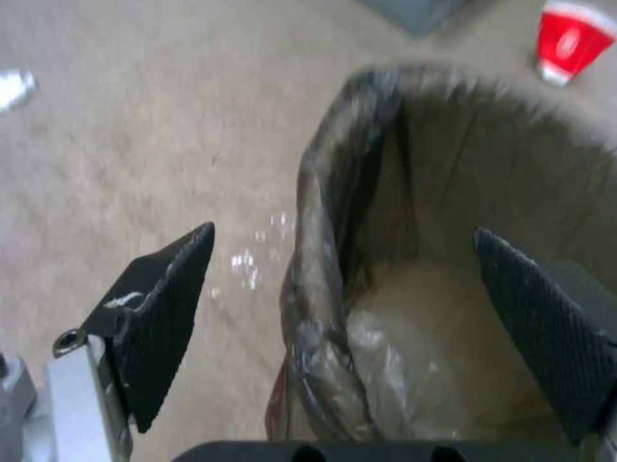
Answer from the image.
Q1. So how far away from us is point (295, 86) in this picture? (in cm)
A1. Somewhere near 59.4 centimetres.

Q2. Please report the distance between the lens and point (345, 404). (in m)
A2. Roughly 0.118 metres from the viewpoint.

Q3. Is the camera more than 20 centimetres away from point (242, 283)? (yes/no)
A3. yes

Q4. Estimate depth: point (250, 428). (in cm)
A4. 32.6 centimetres.

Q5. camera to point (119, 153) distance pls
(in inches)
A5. It's 18.7 inches away.

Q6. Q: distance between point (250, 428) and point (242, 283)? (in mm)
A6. It's about 133 millimetres.

